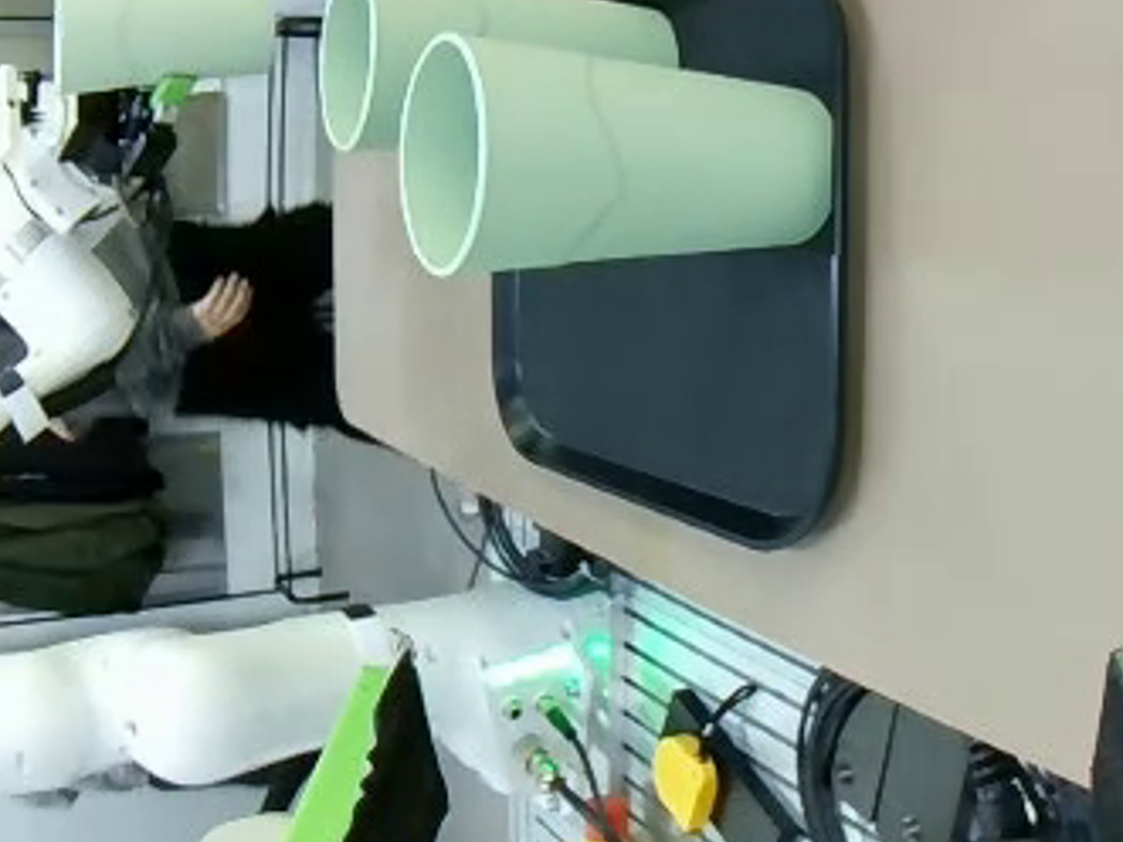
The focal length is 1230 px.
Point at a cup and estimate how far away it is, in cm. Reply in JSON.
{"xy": [544, 157], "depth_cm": 40.7}
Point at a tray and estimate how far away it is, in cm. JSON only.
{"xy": [673, 385], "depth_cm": 61.2}
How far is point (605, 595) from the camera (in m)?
0.977
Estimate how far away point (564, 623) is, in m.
1.003
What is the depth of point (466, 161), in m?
0.472
